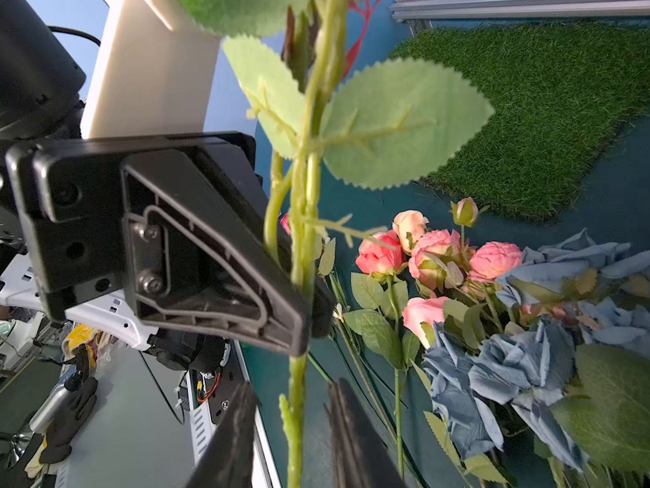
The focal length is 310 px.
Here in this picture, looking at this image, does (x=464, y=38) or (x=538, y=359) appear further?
(x=464, y=38)

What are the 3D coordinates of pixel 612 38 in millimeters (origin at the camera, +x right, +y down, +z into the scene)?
(399, -271, 476)

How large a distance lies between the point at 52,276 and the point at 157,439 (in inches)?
22.29

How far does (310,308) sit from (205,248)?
3.7cm

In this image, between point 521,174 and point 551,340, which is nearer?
point 551,340

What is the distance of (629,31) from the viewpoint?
1.526 feet

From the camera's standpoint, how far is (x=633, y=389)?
0.635ft

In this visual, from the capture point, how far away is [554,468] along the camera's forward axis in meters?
0.281

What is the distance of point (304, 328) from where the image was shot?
0.287ft

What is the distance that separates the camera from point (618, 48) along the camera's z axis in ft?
1.520

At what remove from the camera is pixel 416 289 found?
441 millimetres

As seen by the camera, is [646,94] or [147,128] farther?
[646,94]

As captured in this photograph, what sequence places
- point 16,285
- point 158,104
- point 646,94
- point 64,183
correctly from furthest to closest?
point 646,94, point 16,285, point 158,104, point 64,183

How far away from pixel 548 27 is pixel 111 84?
2.304ft

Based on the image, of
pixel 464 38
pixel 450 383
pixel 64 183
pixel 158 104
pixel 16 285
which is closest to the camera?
pixel 64 183

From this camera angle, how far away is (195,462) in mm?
462

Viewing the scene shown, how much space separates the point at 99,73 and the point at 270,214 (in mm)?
80

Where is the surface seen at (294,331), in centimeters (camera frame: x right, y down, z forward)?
(-0.9, 2.3, 8.9)

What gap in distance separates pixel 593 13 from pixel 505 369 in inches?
19.35

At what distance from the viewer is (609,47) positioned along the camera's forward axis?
1.553 ft

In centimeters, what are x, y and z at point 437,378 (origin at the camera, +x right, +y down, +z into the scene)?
(9.6, 10.9, 29.4)

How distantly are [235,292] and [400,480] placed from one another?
0.228ft

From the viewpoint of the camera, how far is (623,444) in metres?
0.202
